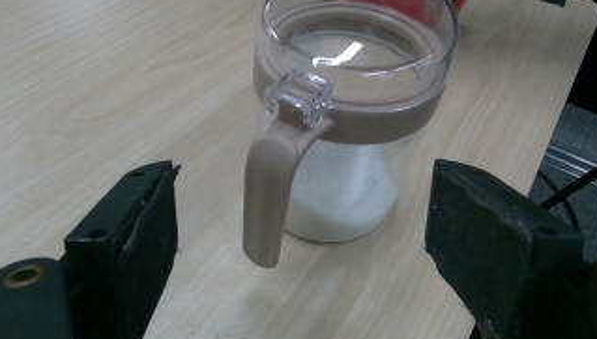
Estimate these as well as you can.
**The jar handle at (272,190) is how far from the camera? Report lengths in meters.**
0.14 meters.

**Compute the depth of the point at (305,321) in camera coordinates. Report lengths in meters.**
It's roughly 0.19 meters from the lens.

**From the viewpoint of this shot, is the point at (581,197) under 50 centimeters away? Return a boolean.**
False

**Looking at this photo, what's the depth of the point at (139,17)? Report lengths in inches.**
It's about 13 inches away.

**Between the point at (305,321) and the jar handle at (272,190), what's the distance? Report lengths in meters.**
Approximately 0.08 meters.

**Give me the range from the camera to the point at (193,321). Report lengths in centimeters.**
Roughly 18 centimeters from the viewpoint.

